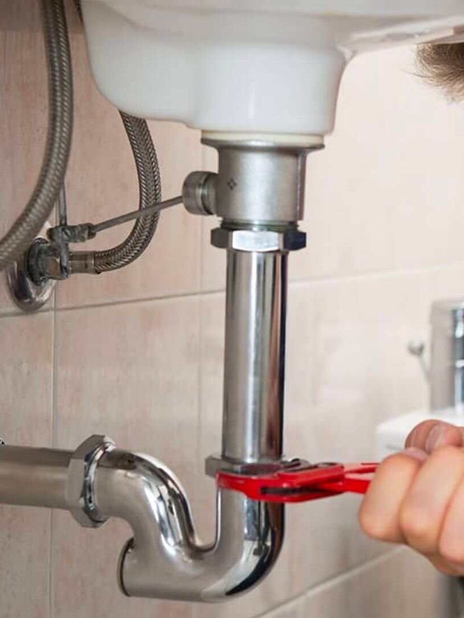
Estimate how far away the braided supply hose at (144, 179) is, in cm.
91.5
